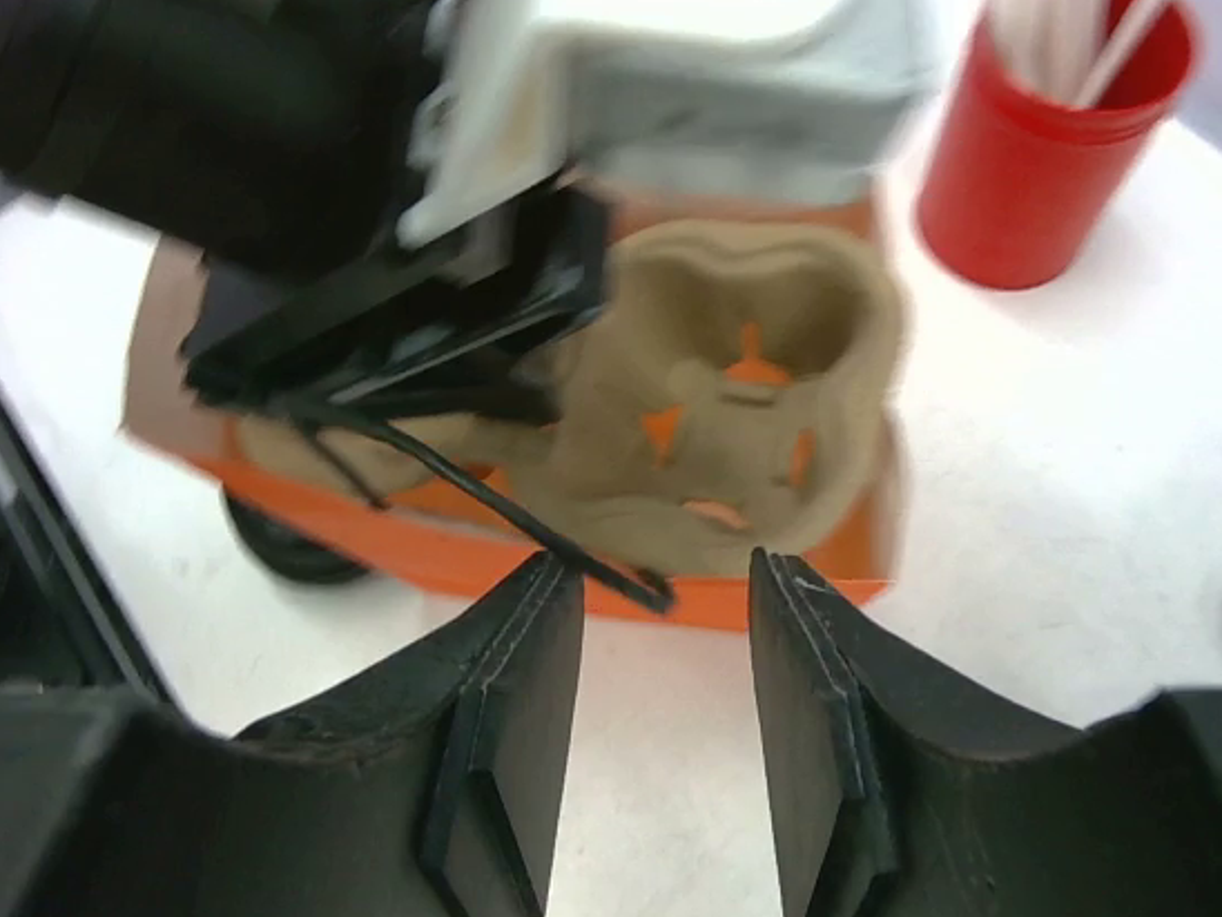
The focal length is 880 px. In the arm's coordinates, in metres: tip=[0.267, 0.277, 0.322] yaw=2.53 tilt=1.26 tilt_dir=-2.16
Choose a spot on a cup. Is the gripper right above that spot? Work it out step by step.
Cup: pixel (1022, 175)
Where the gripper would land: (688, 701)
Error right in the image ≈ 0.174 m
Error up in the image ≈ 0.249 m
Image right, in the arm's axes = (cos(yaw), sin(yaw)) = (cos(2.53), sin(2.53)) = (-0.819, 0.574)
Image up, in the arm's axes = (-sin(yaw), cos(yaw)) = (-0.574, -0.819)
Move = error right × image right + error up × image up = 0.174 × (-0.819, 0.574) + 0.249 × (-0.574, -0.819) = (-0.285, -0.104) m
Target = tip + move = (0.267, 0.277) + (-0.285, -0.104) = (-0.018, 0.173) m
Length of the move = √((-0.285)² + (-0.104)²) = 0.303 m
Lined up (within 0.02 m)? 0.303 ≥ 0.02, so no
